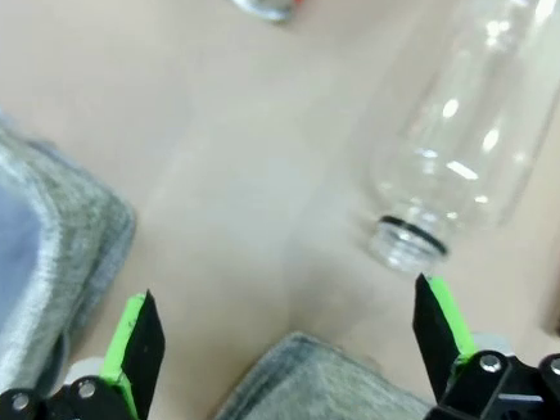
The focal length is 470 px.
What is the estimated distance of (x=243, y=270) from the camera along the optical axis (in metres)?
0.266

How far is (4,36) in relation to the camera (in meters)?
0.251

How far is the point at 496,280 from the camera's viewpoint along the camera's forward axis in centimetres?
28.8

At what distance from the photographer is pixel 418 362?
277 mm

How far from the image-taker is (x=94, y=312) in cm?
25.1

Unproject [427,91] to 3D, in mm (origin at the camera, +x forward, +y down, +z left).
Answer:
(287, -75, -95)

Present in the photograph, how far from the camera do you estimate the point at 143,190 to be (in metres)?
0.261

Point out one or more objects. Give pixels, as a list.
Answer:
- large clear bottle (474, 116)

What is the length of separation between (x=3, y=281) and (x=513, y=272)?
32.4 centimetres

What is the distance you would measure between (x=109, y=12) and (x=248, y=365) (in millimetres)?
230

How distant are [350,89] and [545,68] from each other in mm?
161

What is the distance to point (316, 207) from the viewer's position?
274 mm

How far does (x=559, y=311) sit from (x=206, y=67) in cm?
29.4

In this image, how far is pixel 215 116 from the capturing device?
0.879 ft

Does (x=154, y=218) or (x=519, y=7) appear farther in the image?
(x=519, y=7)

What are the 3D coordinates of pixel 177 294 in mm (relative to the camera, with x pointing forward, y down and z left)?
(260, 48, 58)

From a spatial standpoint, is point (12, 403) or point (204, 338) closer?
point (12, 403)

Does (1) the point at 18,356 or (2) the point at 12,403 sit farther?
(1) the point at 18,356
